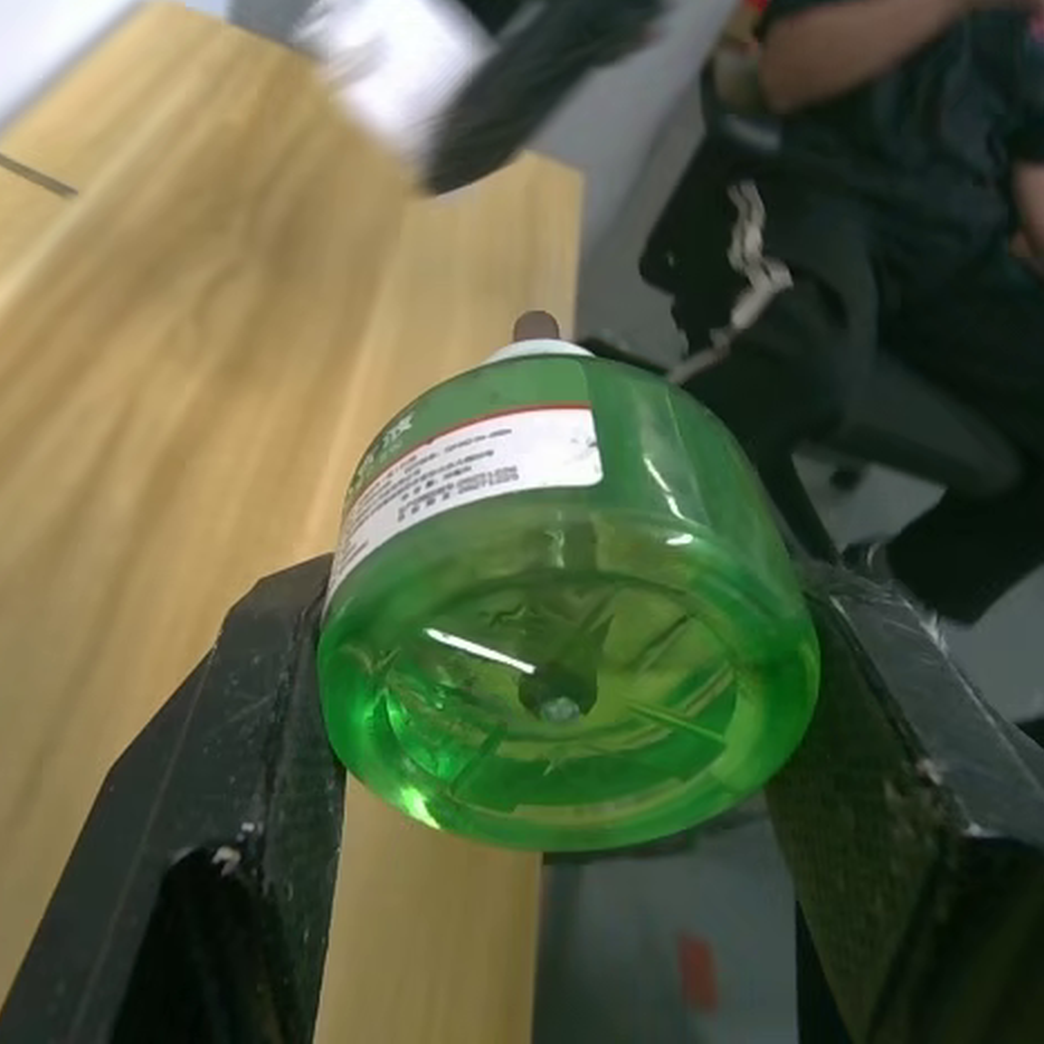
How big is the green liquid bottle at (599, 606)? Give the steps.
True size ≈ 4.1 cm
Edge pixels: (335, 555), (816, 649)
Size in pixels = √((816 - 335)² + (649 - 555)²) = 490 px
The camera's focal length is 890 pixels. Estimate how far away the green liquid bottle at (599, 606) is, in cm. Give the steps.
Distance from the camera = focal length · true size / size in pixels = 890 · 4.1 / 490 = 7.4 cm
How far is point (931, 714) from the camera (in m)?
0.06
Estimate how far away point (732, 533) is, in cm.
6.9
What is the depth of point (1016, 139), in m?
0.93
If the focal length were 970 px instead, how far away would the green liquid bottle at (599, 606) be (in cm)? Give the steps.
Distance from the camera = focal length · true size / size in pixels = 970 · 4.1 / 490 = 8.1 cm
